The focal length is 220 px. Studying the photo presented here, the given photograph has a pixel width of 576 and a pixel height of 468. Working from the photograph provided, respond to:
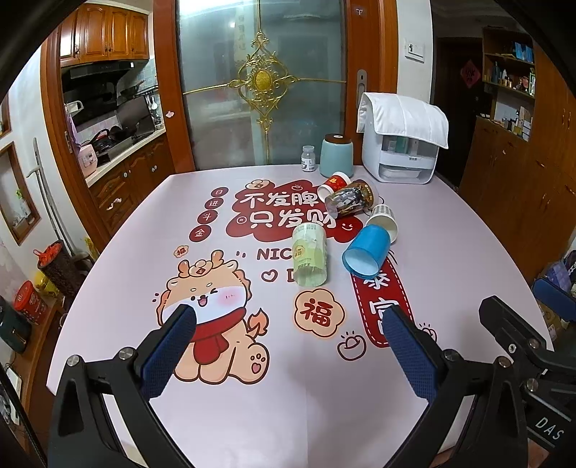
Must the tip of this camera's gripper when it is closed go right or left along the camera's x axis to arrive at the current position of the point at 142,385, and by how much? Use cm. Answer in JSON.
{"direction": "left", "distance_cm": 5.2}

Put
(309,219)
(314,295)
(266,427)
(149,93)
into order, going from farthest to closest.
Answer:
1. (149,93)
2. (309,219)
3. (314,295)
4. (266,427)

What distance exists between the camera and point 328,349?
11.58 inches

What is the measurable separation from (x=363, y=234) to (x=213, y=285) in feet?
0.961

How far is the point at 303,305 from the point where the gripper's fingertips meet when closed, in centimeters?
23.5

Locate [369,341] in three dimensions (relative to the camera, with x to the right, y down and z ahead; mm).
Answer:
(126, 148, 298)

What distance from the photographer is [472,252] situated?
0.423 m

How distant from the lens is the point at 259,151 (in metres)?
0.824

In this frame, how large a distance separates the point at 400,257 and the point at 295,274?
0.780 feet

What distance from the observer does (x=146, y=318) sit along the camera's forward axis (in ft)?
1.076

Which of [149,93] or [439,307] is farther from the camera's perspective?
[149,93]

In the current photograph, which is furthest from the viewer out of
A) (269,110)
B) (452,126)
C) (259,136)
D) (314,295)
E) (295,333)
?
(452,126)

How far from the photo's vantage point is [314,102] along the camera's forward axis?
69.2 cm

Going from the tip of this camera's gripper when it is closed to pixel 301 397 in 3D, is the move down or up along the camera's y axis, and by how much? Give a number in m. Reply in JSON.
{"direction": "down", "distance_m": 0.168}

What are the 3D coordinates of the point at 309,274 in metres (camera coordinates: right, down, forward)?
(0.037, 0.049, 0.359)

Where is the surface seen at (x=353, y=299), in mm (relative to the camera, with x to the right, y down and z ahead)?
(114, 95, 357)

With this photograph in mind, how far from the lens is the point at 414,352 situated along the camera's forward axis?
0.075 meters

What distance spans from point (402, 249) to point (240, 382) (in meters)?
0.410

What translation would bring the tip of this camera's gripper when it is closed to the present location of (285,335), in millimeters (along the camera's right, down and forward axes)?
(-2, 103, 183)

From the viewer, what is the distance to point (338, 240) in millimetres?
471

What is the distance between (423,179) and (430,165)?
0.068m

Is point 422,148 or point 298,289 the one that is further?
point 422,148

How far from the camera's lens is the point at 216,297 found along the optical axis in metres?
0.367

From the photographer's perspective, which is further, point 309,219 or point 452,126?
point 452,126

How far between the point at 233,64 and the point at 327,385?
3.022 ft

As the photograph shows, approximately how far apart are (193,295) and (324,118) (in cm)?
74.3

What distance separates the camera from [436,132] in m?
0.526
